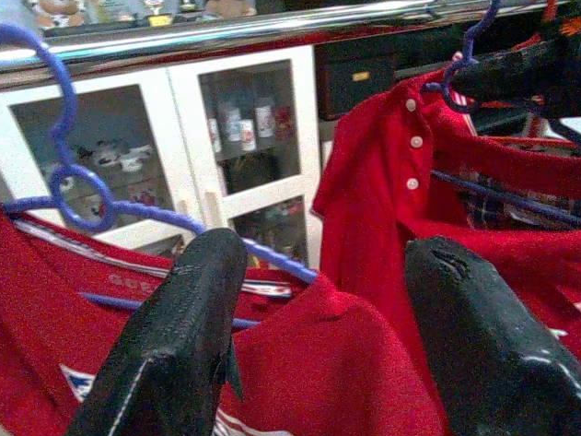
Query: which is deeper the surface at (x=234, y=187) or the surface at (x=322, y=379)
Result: the surface at (x=234, y=187)
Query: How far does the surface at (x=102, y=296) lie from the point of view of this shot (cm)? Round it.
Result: around 24 cm
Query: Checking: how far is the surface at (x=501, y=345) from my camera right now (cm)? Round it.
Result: around 6 cm
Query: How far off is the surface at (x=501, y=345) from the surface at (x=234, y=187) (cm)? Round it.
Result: around 96 cm
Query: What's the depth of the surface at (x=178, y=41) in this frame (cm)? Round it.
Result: around 20 cm
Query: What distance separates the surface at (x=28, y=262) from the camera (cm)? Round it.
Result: around 23 cm
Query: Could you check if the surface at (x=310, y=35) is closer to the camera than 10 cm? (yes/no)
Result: no
